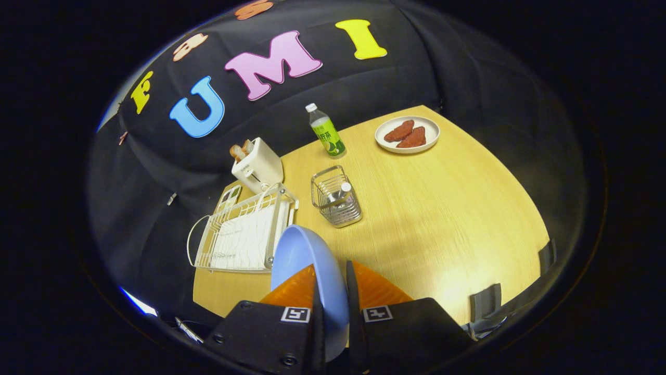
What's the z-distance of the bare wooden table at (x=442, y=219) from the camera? 10.2 inches
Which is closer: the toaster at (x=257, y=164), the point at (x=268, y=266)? The point at (x=268, y=266)
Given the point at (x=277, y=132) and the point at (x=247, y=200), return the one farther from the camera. The point at (x=277, y=132)
